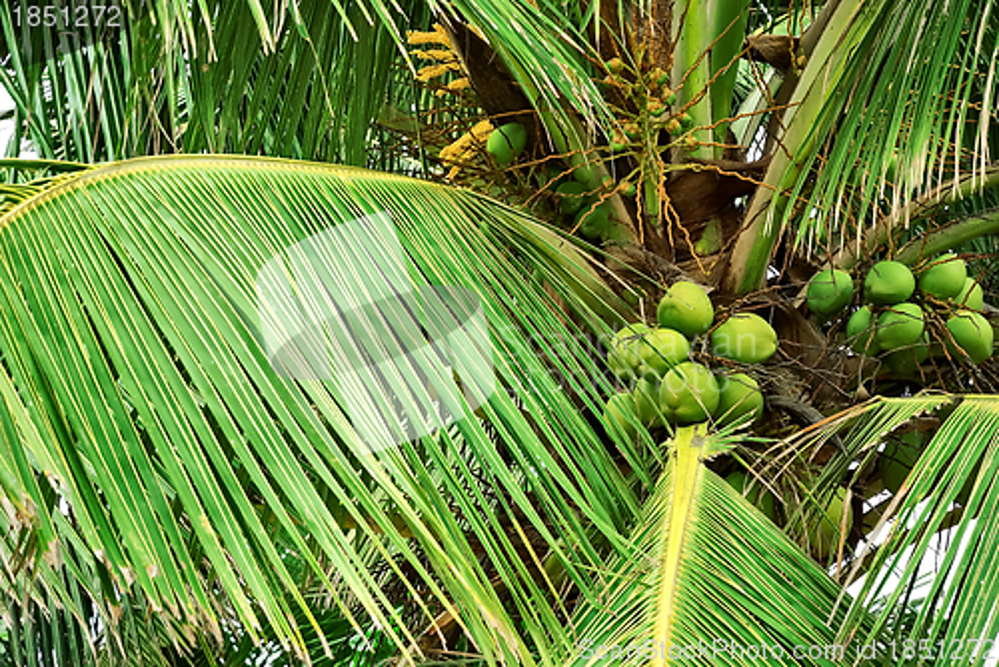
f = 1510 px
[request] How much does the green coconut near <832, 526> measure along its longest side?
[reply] ~0.24 m
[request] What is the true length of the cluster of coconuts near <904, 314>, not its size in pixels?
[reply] ~0.59 m
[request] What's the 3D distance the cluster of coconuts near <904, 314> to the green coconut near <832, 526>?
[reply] ~0.75 m
